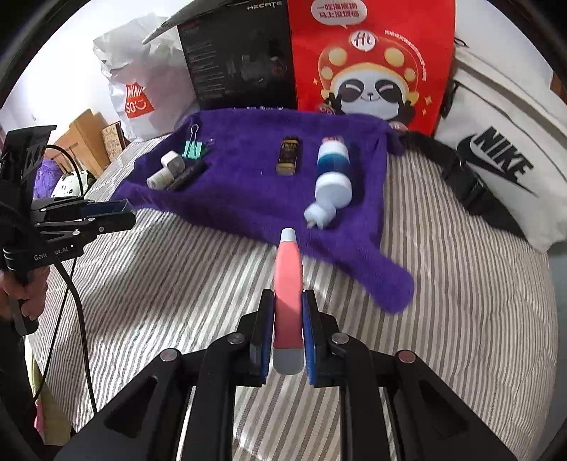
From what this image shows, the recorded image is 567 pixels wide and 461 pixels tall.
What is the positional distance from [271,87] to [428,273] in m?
0.355

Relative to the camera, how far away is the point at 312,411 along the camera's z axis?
0.401 feet

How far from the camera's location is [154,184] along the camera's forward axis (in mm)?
240

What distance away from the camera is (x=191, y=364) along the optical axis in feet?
0.221

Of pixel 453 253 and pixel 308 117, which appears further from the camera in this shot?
pixel 308 117

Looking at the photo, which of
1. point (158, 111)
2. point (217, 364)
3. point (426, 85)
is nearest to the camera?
point (217, 364)

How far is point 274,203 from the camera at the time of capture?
22.7 cm

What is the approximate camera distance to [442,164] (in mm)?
249

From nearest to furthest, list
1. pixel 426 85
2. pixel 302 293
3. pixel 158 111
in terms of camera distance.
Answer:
pixel 302 293 < pixel 426 85 < pixel 158 111

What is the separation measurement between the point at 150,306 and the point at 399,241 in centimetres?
25.5

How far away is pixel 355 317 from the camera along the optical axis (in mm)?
160

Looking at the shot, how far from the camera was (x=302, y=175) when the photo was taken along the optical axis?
0.815 feet

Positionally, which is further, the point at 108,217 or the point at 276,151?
the point at 276,151

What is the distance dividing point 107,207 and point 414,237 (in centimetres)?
32.1

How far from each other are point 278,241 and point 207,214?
0.075 metres

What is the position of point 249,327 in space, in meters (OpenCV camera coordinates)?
(-0.017, 0.038, 0.089)

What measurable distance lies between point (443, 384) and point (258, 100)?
0.424 meters

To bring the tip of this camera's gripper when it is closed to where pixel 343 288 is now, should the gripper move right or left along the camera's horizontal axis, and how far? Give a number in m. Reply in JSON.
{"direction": "right", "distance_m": 0.045}

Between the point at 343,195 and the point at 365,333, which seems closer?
the point at 365,333

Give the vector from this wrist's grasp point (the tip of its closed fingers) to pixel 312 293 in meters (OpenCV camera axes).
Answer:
(0.012, -0.008, -0.014)

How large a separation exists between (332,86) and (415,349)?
1.105 ft

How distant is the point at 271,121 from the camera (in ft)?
0.999

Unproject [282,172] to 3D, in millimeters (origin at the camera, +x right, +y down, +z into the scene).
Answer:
(-7, -81, 249)

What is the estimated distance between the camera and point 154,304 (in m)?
0.180

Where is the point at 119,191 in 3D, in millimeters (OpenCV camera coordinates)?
(-242, -71, 238)

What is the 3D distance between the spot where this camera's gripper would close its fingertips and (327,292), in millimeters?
55

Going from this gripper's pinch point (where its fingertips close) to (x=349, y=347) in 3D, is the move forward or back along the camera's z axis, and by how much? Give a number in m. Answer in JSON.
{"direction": "back", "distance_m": 0.056}
